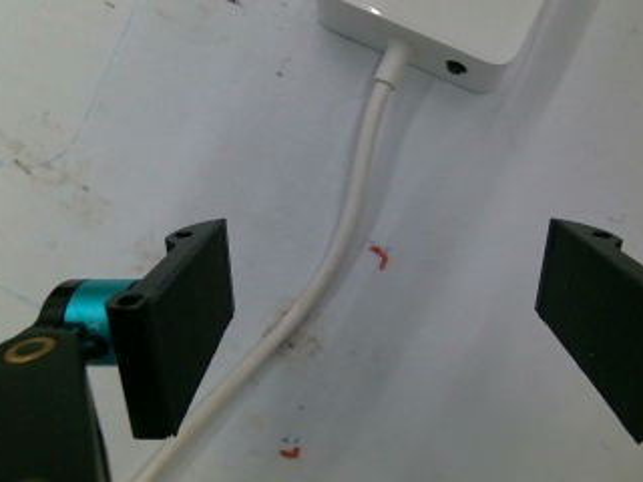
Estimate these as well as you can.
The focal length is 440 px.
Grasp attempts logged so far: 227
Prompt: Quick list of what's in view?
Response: White cable, white device, black gripper jaws, marked white surface

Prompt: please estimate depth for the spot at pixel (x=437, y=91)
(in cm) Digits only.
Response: 19

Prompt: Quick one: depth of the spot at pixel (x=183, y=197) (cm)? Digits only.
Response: 20

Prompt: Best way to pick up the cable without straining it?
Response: Grip gently, don't yank it

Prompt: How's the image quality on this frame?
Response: It's a bit soft and grainy with dull, cool lighting, but the main shapes are clear.

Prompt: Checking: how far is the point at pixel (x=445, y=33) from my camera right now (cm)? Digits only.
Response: 16

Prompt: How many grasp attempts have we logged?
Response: We've logged 227 grasp attempts so far.

